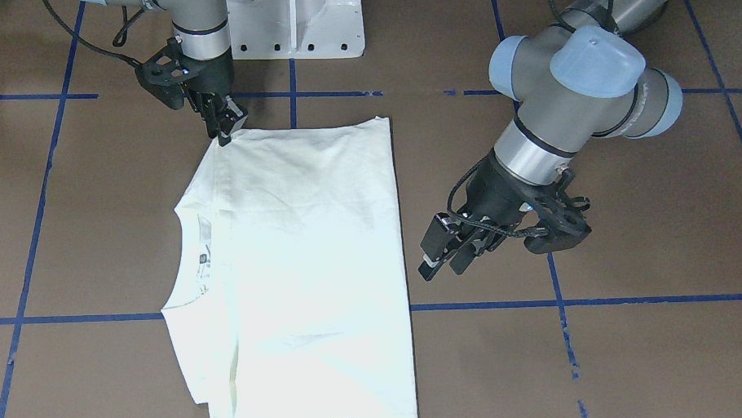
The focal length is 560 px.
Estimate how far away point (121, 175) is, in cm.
91.8
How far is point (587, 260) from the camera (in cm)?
88.8
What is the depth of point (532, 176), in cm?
58.9
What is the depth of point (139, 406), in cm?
76.8
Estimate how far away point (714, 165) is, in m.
0.976
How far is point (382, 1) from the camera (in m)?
1.104
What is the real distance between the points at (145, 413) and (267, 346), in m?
0.184
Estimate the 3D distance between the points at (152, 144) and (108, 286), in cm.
25.6
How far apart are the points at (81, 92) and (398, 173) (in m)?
0.564
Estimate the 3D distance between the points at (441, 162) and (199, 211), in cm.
41.0
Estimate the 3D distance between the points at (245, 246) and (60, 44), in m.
0.529
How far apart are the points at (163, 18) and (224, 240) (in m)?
0.485
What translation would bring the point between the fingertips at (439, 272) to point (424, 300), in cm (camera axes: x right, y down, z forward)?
-0.1, 4.9, 12.0
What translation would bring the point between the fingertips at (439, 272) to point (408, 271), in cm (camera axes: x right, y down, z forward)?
-2.3, 0.7, 13.4
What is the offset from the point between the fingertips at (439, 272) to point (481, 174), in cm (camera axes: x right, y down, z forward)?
2.6, -11.5, -10.9
